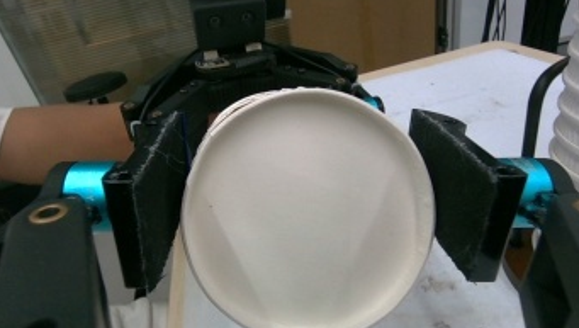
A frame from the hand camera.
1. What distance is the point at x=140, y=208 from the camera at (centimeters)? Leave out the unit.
7.3
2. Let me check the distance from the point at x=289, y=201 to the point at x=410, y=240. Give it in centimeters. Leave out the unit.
3.1
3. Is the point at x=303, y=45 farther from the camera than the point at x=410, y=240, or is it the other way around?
point at x=303, y=45
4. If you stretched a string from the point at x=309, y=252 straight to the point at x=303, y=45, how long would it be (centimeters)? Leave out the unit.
193.3
